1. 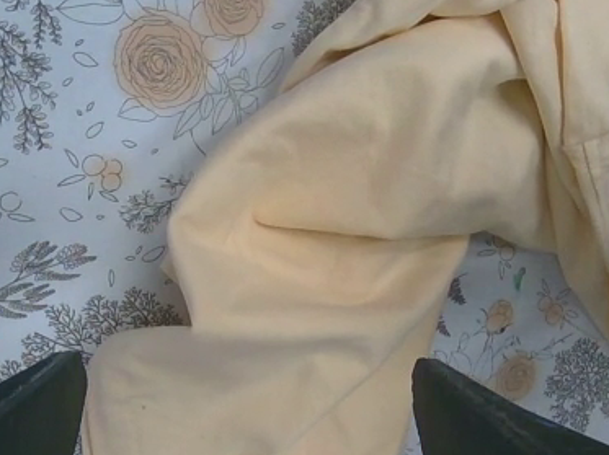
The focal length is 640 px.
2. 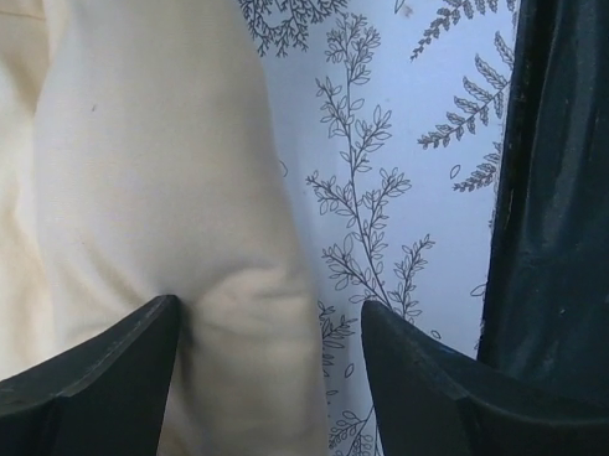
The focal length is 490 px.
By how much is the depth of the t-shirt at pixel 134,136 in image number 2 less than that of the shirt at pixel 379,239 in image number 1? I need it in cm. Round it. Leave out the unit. 15
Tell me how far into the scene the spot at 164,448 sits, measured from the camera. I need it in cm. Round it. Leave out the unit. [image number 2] 15
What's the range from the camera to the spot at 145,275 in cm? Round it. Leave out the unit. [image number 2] 14
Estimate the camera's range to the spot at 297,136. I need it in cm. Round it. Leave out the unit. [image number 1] 25
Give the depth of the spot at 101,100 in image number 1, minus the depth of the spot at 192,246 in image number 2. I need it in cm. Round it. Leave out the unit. 12
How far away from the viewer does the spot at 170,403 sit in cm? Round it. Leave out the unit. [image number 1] 26
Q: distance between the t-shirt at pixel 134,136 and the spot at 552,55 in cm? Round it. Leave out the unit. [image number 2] 14
